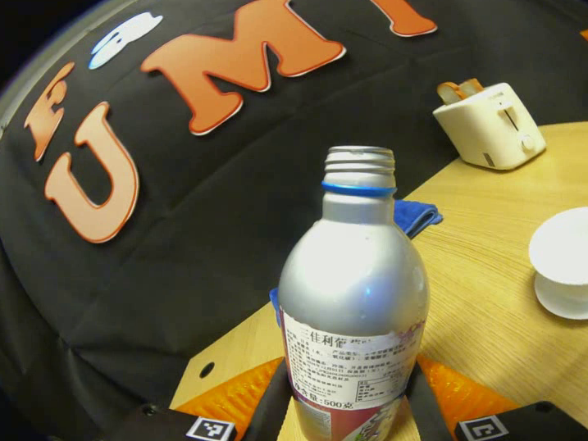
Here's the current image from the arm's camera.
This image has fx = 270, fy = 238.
[INFO] camera range to the wooden bench at [519, 343]: 4.8 inches.
[INFO] the surface at [407, 124] depth from viewpoint: 20.0 inches.
[INFO] depth of the surface at [541, 115]: 14.1 inches.
